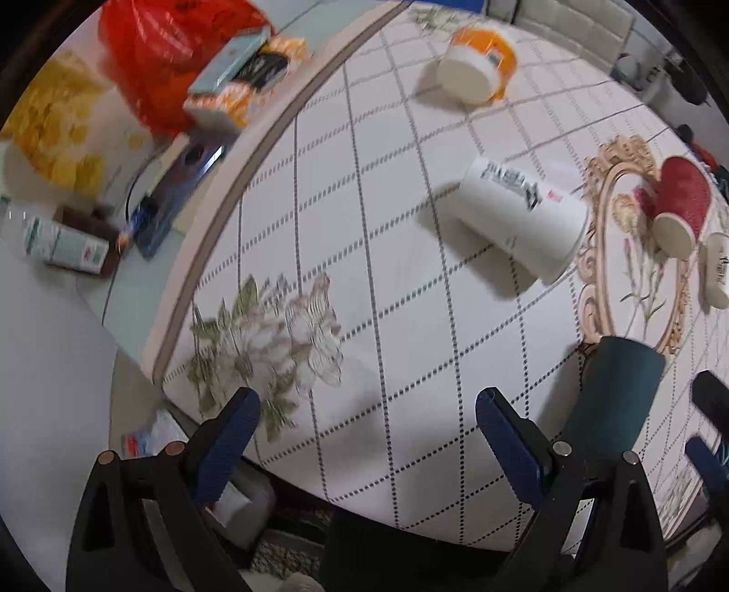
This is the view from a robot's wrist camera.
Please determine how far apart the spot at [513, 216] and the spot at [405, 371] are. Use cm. 13.0
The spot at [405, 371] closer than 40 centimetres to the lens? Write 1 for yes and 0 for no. 1
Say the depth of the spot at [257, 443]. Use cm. 20.6
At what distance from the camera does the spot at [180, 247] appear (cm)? 23.9
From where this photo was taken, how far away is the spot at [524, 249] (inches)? 6.1
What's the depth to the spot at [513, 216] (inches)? 5.9
